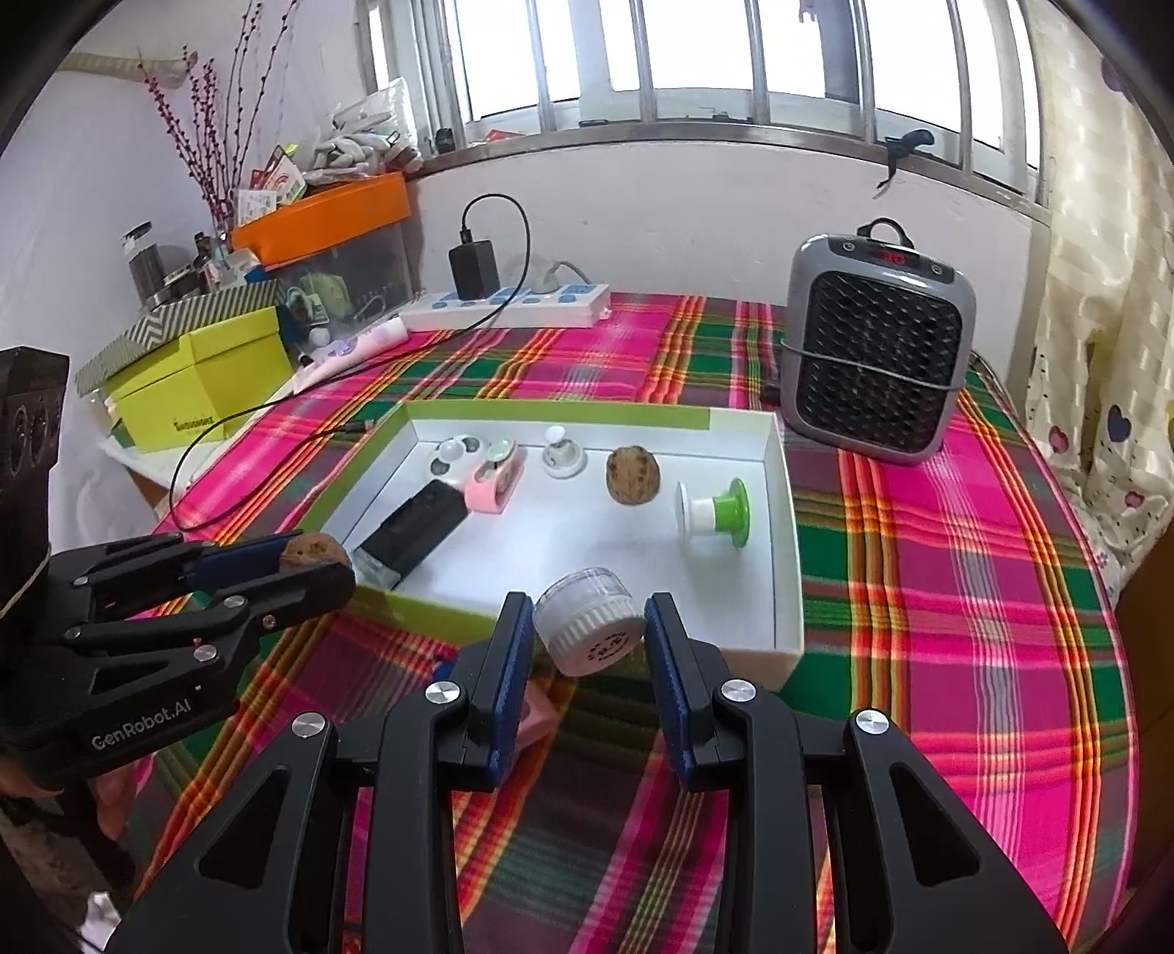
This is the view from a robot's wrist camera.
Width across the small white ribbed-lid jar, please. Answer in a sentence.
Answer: The real-world width of the small white ribbed-lid jar is close to 0.025 m.
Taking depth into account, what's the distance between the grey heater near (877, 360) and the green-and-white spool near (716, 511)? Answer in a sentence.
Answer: As the crow flies, the grey heater to the green-and-white spool is 0.133 m.
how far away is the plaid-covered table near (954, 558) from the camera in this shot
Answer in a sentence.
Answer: From where the picture was taken, the plaid-covered table is about 0.184 m away.
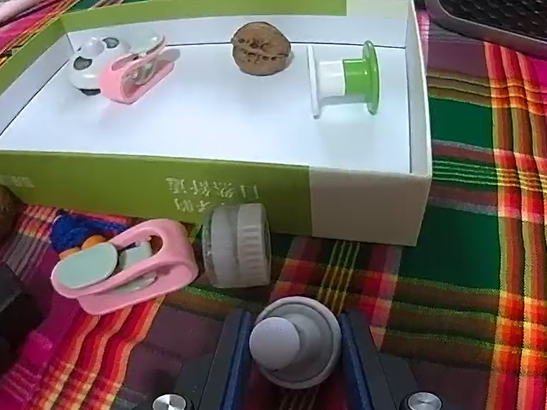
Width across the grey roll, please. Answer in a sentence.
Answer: The real-world width of the grey roll is close to 0.021 m.
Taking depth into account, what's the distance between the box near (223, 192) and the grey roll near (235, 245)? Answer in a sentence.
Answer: As the crow flies, the box to the grey roll is 0.025 m.
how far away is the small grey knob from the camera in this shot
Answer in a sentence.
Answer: From where the picture was taken, the small grey knob is about 0.099 m away.
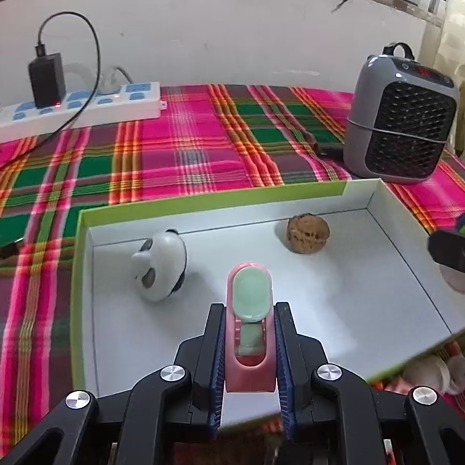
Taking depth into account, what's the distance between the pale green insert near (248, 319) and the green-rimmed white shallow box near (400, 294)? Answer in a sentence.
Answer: As the crow flies, the pale green insert to the green-rimmed white shallow box is 0.156 m.
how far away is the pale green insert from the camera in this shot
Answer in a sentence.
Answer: From where the picture was taken, the pale green insert is about 0.105 m away.
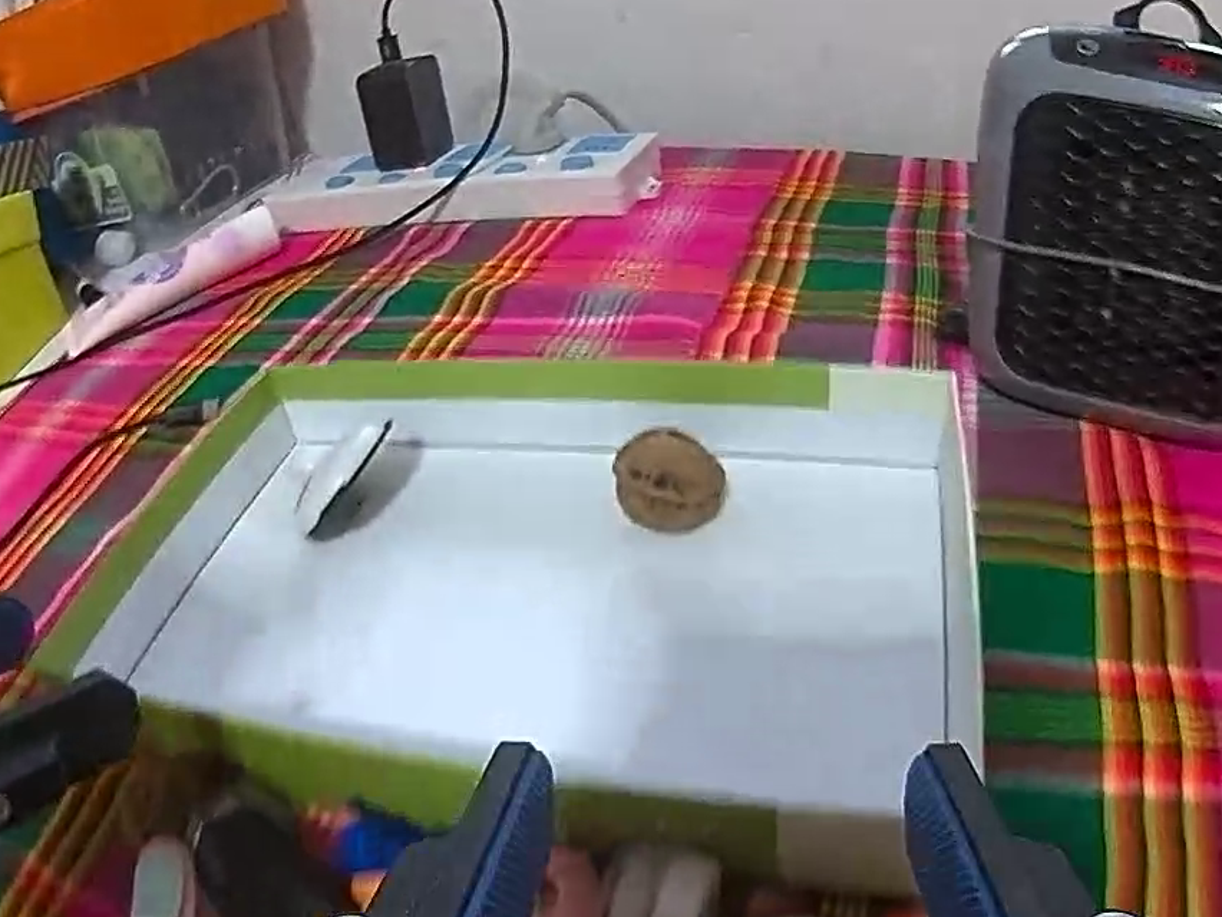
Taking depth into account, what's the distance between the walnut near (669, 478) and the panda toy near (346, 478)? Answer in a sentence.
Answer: As the crow flies, the walnut to the panda toy is 0.101 m.
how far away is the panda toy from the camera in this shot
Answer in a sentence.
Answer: From where the picture was taken, the panda toy is about 0.254 m away.
